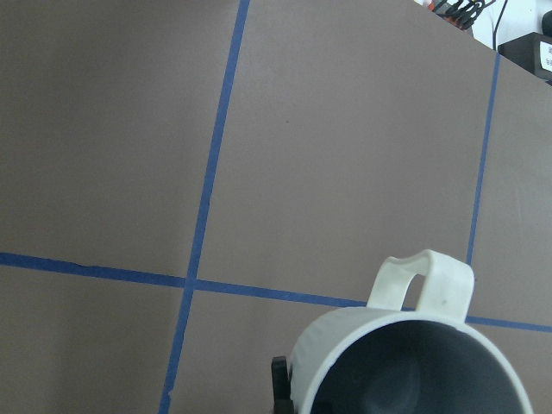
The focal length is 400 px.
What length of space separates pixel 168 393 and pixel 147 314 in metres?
0.079

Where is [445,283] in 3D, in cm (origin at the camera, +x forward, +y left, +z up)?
(18.2, -7.7, -3.4)

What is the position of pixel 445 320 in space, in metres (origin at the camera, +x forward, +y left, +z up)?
(0.179, -0.076, -0.050)

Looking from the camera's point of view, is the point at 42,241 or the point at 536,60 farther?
the point at 536,60

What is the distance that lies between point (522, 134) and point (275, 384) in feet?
2.053

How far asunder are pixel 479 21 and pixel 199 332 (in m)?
0.741

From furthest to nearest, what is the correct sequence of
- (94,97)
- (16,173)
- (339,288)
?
(339,288) → (94,97) → (16,173)

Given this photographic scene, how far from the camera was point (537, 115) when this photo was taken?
0.650 meters

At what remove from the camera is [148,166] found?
1.213ft

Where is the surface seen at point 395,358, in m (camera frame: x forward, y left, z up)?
(0.218, -0.065, -0.081)

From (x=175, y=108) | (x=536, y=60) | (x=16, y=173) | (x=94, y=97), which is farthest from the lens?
(x=536, y=60)

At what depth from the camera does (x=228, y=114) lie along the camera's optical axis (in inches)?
15.96

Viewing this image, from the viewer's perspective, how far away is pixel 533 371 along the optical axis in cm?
64.1

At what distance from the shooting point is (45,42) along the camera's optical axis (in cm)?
33.2

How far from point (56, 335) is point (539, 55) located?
33.43 inches

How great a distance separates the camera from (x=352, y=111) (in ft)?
1.564

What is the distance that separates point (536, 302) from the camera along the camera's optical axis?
0.645 meters

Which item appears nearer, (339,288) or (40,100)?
(40,100)

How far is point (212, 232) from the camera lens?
397 millimetres

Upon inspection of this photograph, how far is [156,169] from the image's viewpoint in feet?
1.222

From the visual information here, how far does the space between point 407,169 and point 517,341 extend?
0.346 meters

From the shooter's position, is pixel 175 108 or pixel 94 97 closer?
pixel 94 97

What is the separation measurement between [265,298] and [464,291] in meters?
0.266
